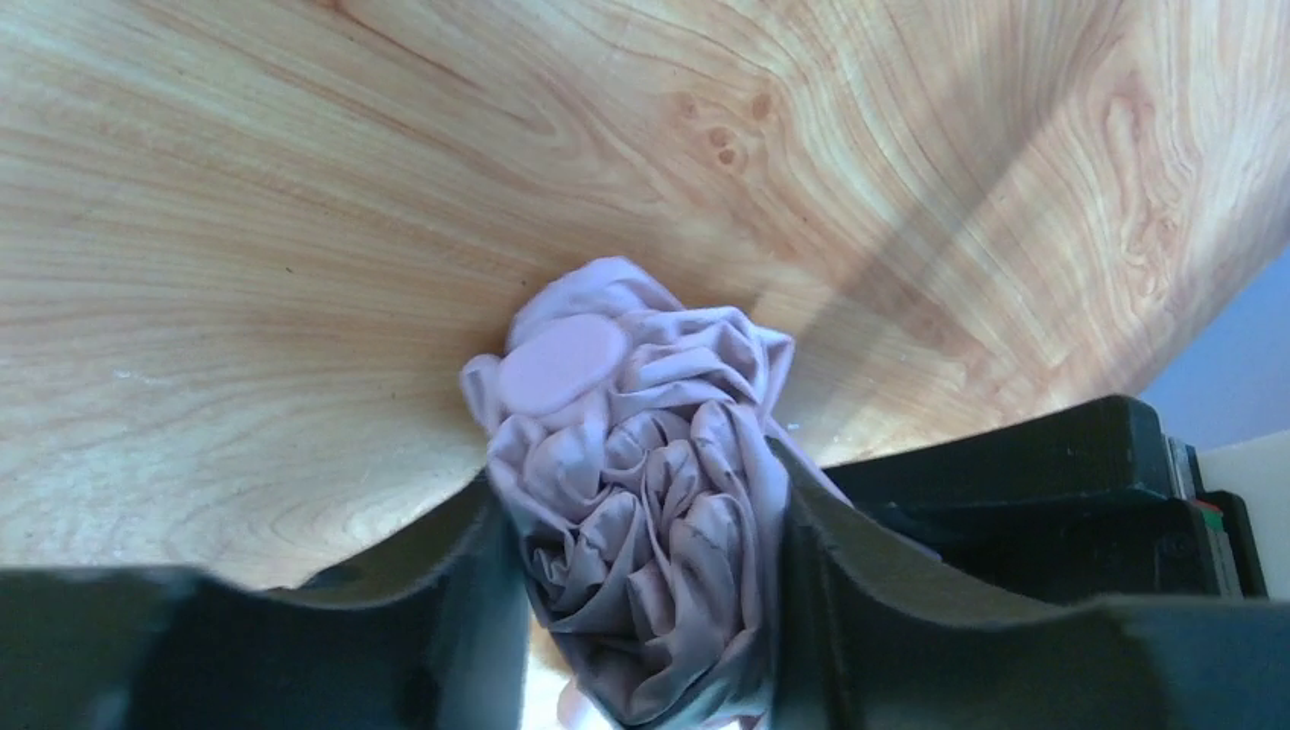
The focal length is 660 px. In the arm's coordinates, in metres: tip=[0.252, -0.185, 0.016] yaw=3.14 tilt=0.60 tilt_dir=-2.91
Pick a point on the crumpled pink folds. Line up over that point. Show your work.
Crumpled pink folds: pixel (647, 487)
Where the gripper would land: (611, 402)
Offset right in the image ≈ -0.017 m (measured parallel to the ground, though from here the point appears right of the landing spot)
Offset up in the image ≈ 0.026 m (measured parallel to the ground, though from here the point appears below the landing spot)
Image right, in the arm's axes = (cos(yaw), sin(yaw)) = (cos(3.14), sin(3.14)) = (-1.000, 0.002)
Image up, in the arm's axes = (-sin(yaw), cos(yaw)) = (-0.002, -1.000)
Move = offset right · image right + offset up · image up = -0.017 · (-1.000, 0.002) + 0.026 · (-0.002, -1.000) = (0.017, -0.026) m
Goal = tip + move = (0.252, -0.185) + (0.017, -0.026) = (0.269, -0.211) m
Distance to move = √(0.017² + (-0.026)²) = 0.031 m
Already lined up (within 0.02 m)? 0.031 ≥ 0.02, so no
